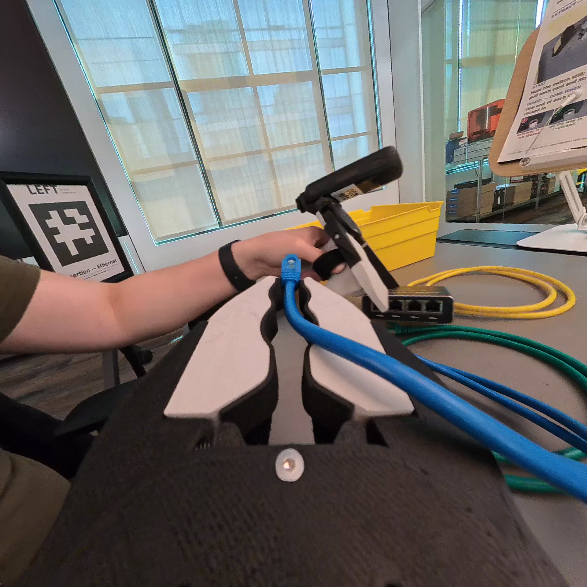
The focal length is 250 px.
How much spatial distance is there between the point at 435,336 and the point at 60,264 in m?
0.824

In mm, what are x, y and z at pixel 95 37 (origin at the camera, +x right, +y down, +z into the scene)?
(-1684, -2181, 2098)

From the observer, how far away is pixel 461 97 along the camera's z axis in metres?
3.479

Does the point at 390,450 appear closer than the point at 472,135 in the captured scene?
Yes

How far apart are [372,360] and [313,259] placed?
0.221 metres

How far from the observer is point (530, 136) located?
15.25 inches

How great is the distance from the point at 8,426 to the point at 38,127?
1220 mm

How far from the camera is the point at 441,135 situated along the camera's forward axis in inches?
119.17

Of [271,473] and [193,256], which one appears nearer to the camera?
[271,473]

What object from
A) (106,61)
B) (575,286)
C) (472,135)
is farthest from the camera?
(472,135)

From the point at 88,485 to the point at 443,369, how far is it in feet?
0.709

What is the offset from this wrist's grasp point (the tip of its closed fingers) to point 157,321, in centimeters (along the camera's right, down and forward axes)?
(-18.5, 4.5, 19.4)

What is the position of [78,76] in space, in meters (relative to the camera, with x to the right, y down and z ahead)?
(-1.812, -1.825, 2.075)

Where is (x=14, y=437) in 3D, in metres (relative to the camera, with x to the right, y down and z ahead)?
(-0.510, 0.264, 0.450)

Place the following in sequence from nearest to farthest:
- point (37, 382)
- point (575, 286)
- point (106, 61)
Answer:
point (575, 286) → point (37, 382) → point (106, 61)

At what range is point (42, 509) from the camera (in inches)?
9.12

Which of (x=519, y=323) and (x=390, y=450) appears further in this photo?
(x=519, y=323)

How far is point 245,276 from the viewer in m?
0.324

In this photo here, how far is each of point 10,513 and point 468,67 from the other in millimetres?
5312

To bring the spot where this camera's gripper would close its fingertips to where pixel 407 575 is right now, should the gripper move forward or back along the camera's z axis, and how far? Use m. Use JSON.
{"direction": "back", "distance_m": 0.108}

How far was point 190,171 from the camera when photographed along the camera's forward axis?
8.480 feet

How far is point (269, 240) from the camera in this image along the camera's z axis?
0.304 metres

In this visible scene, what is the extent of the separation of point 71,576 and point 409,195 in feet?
12.733

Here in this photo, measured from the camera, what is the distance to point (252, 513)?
0.144ft

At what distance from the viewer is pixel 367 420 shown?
2.48 inches

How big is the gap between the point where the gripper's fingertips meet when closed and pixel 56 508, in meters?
0.333

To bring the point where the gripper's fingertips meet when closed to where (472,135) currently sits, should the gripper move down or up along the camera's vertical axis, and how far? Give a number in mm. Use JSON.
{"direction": "up", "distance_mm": 2087}
